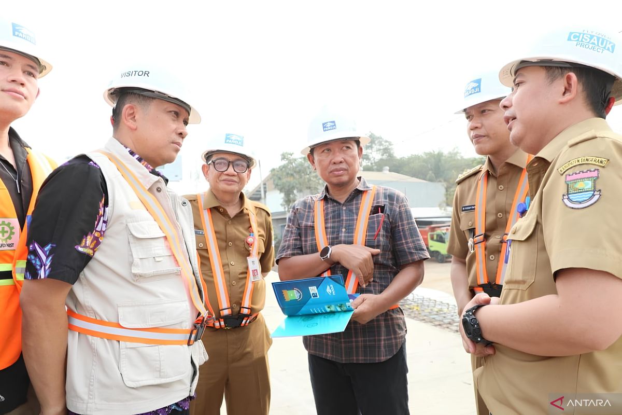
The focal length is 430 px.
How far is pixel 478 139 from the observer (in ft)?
8.42

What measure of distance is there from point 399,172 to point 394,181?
329mm

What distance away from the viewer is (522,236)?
4.53 ft

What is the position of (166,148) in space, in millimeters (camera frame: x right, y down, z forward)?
(-685, -282, 2025)

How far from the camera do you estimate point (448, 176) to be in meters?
13.8

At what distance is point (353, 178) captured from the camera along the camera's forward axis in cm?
289

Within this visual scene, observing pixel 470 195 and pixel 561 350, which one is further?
pixel 470 195

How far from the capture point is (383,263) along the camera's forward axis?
2695mm

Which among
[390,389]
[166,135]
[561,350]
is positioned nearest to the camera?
[561,350]

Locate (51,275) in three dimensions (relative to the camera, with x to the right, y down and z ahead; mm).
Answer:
(-928, 242, 1524)

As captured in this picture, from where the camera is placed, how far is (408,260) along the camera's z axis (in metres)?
2.67

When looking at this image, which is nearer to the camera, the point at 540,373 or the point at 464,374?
the point at 540,373

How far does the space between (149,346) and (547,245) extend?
4.80 feet

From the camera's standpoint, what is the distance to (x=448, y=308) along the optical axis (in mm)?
8211

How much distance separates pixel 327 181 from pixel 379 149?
488 inches

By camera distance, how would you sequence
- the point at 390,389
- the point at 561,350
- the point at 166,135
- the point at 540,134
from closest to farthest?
the point at 561,350, the point at 540,134, the point at 166,135, the point at 390,389

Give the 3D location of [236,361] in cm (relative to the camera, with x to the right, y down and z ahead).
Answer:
(-52, 108, 299)

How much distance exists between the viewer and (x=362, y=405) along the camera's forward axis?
2539 mm

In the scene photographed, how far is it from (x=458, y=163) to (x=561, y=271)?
1292 centimetres

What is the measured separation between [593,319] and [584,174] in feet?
1.29

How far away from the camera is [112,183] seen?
1.72m

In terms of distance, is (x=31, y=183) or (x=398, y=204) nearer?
(x=31, y=183)

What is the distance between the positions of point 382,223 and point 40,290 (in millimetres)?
1873
